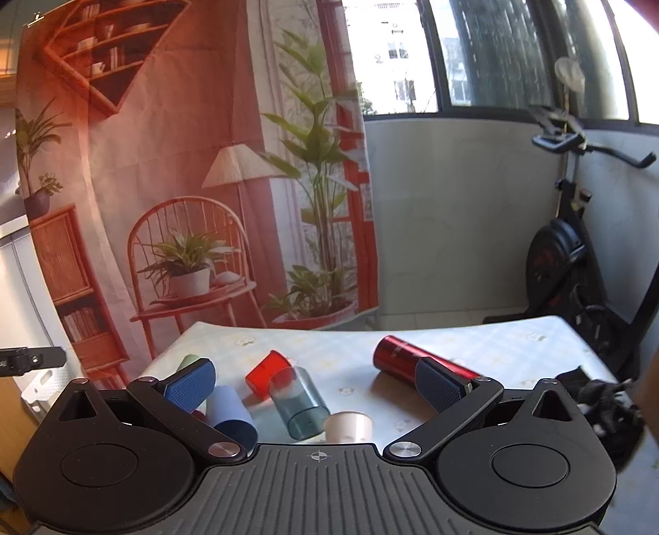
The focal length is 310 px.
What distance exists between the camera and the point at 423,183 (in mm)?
1291

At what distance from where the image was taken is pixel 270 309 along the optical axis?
111.8 centimetres

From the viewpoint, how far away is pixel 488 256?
4.454ft

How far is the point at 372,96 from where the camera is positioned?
1.263 m

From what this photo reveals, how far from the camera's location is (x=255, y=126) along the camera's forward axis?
87.1 centimetres

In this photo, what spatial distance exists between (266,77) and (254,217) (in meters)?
0.485

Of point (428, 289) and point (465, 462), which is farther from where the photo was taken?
point (428, 289)

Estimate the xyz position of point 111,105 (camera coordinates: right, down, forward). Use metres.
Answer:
(-0.627, -0.555, 0.654)

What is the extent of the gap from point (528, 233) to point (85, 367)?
2024 millimetres

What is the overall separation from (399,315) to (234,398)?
4.168 ft

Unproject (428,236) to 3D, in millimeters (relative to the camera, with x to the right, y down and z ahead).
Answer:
(530, -241, 1388)

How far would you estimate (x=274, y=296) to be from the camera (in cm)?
110.6

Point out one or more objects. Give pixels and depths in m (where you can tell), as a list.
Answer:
- white cup [348,426]: 0.334 m
- clear teal cup [299,401]
- red cup [268,373]: 0.459 m
- exercise bike [577,255]: 0.799 m
- black cloth [606,401]
- blue cup [231,414]: 0.359 m

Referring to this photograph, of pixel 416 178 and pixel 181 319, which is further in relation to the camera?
pixel 416 178

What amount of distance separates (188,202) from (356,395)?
0.759 m

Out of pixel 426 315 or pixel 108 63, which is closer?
pixel 108 63

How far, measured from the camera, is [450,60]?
1.110 metres

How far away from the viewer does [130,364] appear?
3.084 feet
